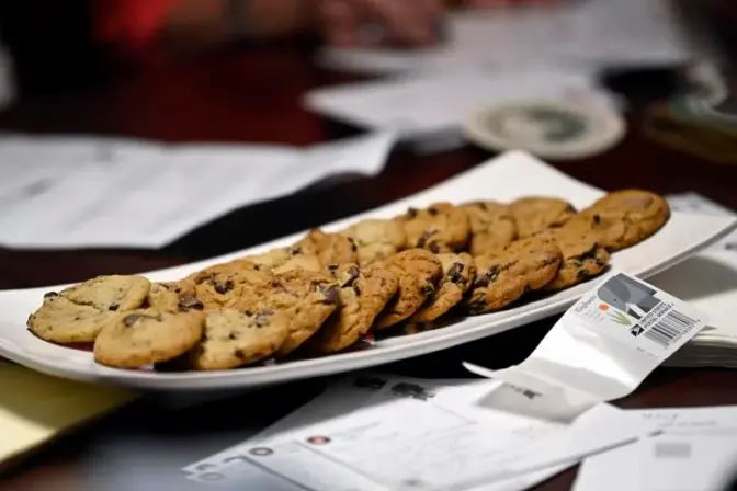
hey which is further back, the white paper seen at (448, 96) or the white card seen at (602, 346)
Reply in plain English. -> My answer is the white paper.
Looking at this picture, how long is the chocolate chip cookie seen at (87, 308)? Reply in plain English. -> I'd guess 6.7cm.
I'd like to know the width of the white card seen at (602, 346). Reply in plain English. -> Looks like 5.5cm.
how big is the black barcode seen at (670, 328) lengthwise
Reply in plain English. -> 2.6cm.
